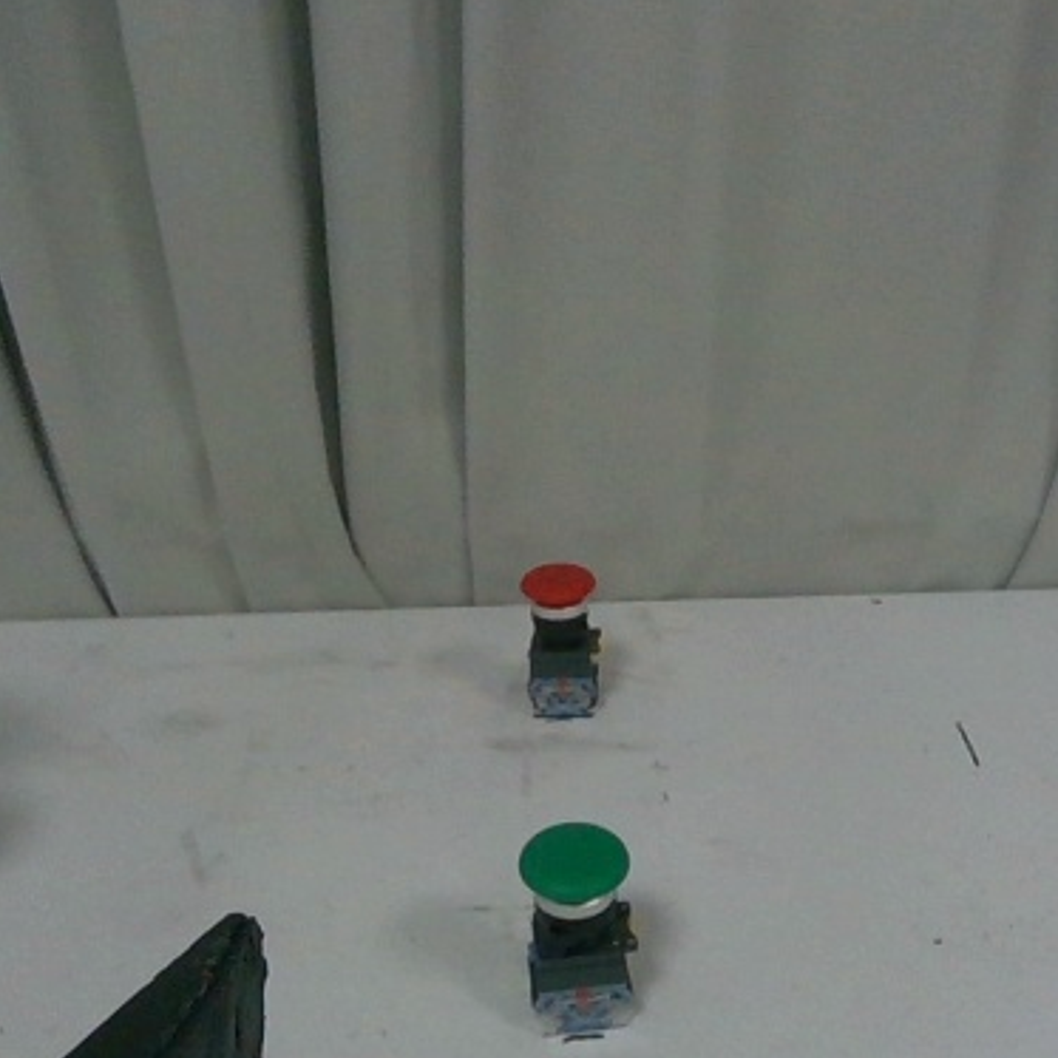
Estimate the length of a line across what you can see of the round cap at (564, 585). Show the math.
Real size ≈ 3.7 cm
Edge pixels: (520, 585), (594, 585)
Apparent size = 594 - 520 = 74 px
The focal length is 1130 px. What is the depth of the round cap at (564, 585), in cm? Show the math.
Distance from the camera = focal length * real size / apparent size = 1130 * 3.7 / 74 = 56.5 cm
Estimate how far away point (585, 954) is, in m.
0.398
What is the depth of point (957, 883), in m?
0.485
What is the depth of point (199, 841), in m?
0.527
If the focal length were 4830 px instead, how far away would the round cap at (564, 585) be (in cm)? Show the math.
Distance from the camera = focal length * real size / apparent size = 4830 * 3.7 / 74 = 241.5 cm
